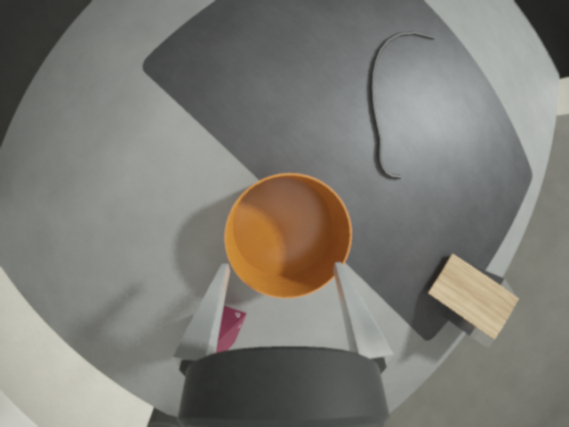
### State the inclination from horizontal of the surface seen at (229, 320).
90 degrees

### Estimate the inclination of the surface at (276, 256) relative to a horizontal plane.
0 degrees

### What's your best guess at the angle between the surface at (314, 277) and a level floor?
89 degrees

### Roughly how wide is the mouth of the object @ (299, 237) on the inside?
9.9 centimeters

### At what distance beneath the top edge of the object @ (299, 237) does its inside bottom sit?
4.8 centimeters

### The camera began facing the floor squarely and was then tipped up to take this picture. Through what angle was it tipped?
10 degrees

